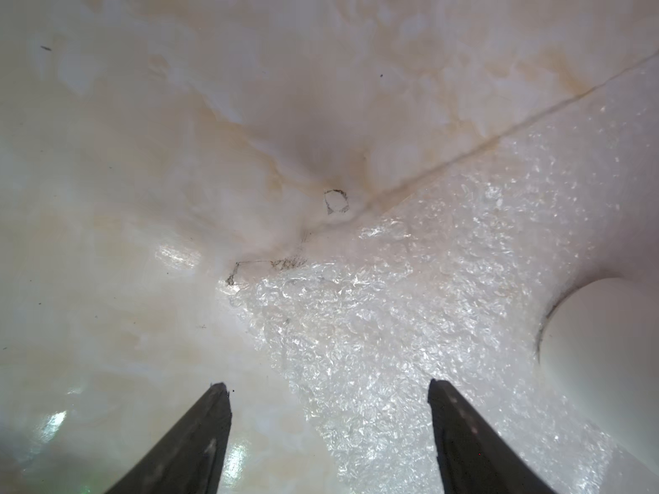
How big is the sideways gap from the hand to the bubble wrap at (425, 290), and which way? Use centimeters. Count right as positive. 6.0
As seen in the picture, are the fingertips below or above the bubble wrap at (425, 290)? below
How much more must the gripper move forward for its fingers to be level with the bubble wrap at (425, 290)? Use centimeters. 7.5
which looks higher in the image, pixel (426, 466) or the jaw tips the jaw tips
